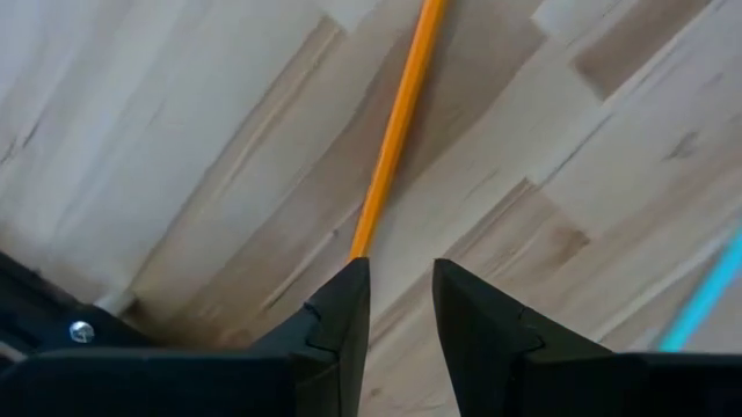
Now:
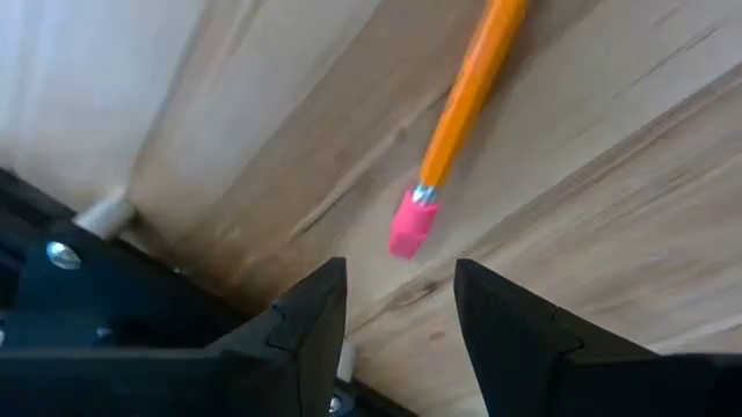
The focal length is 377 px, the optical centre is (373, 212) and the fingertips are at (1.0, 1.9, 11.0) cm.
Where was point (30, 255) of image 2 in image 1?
[49, 336]
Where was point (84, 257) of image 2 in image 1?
[97, 333]
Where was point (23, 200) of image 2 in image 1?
[44, 295]
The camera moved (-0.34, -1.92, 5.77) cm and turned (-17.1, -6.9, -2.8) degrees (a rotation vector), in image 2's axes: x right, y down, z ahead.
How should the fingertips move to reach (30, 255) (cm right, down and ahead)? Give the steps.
In image 1: (49, 336)
Lens distortion: small
Without the rotation = (49, 336) rotated by (17.1, 6.9, 2.8) degrees = (130, 201)
Shift in x = 130 − 30 = 100 px
Pixels from centre = 130 − 373 = -243 px
Depth = (focal length × move right − pixels from centre × move ahead) ÷ shift = (377 × (-0.34) − (-243) × 5.77) ÷ 100 = (-128.18 − (-1402.11)) ÷ 100 = 1273.93 ÷ 100 = 12.7 cm
Right of the camera ≈ -11.7 cm
Down from the camera ≈ 1.5 cm
From the fingertips = (right, down, depth) − fingertips = (-11.7, 1.5, 12.7) − (1.0, 1.9, 11.0) = (-12.7, -0.4, 1.7) cm
If I closed now, would that point be between the fingertips? no
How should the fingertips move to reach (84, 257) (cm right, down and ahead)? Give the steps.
In image 1: (97, 333)
Lens distortion: small
Without the rotation = (97, 333) rotated by (17.1, 6.9, 2.8) degrees = (169, 201)
Shift in x = 169 − 84 = 85 px
Pixels from centre = 169 − 373 = -204 px
Depth = (focal length × move right − pixels from centre × move ahead) ÷ shift = (377 × (-0.34) − (-204) × 5.77) ÷ 85 = (-128.18 − (-1177.08)) ÷ 85 = 1048.9 ÷ 85 = 12.3 cm
Right of the camera ≈ -9.6 cm
Down from the camera ≈ 1.5 cm
From the fingertips = (right, down, depth) − fingertips = (-9.6, 1.5, 12.3) − (1.0, 1.9, 11.0) = (-10.6, -0.4, 1.3) cm
If I closed now, would that point be between the fingertips? no
